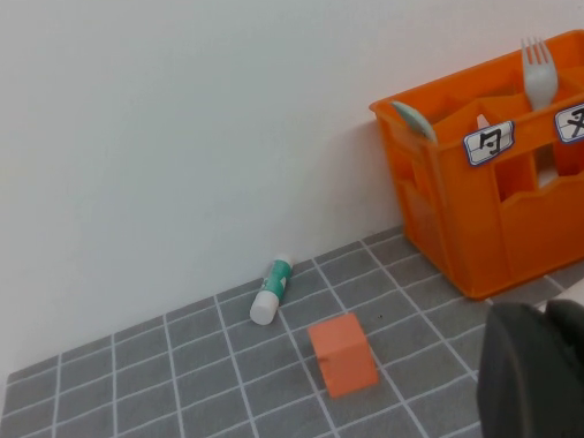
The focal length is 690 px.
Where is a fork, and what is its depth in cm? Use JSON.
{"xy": [539, 69], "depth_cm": 55.4}
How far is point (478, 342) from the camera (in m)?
0.49
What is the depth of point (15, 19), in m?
0.54
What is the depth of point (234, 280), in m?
0.66
